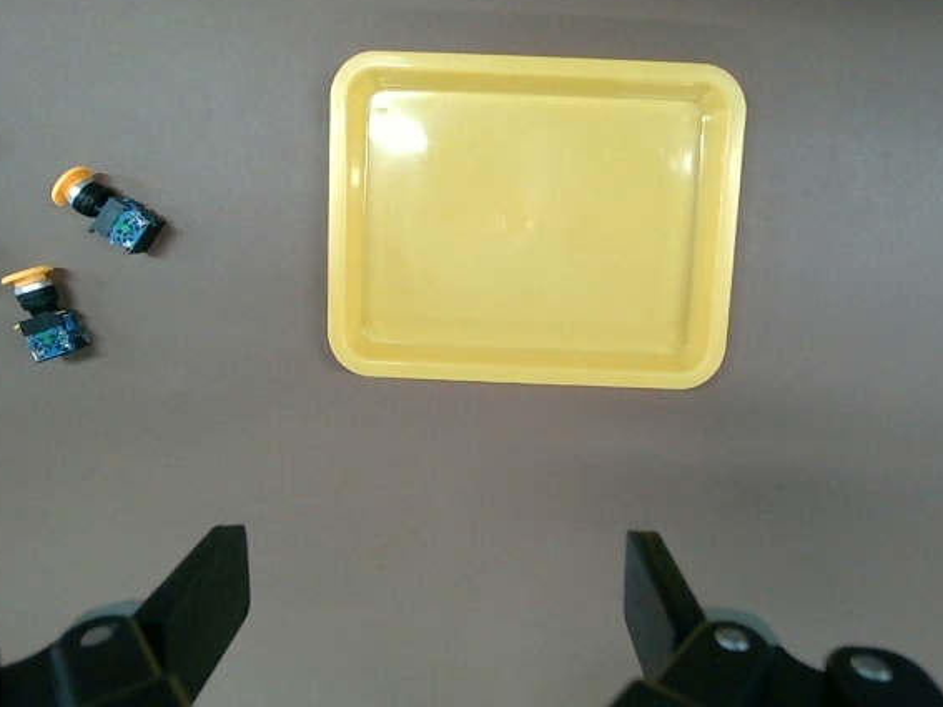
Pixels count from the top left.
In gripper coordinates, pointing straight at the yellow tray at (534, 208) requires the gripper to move up.
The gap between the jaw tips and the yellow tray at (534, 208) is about 421 mm.
